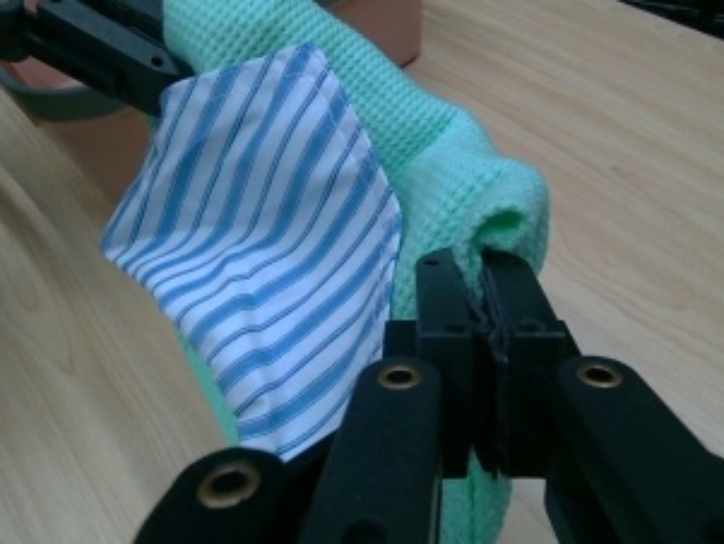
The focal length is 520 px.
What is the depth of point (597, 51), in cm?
40.1
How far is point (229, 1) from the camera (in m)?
0.137
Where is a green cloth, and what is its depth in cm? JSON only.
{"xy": [472, 198], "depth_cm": 10.6}
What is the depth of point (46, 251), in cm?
29.2
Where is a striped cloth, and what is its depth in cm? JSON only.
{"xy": [253, 229], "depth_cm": 14.5}
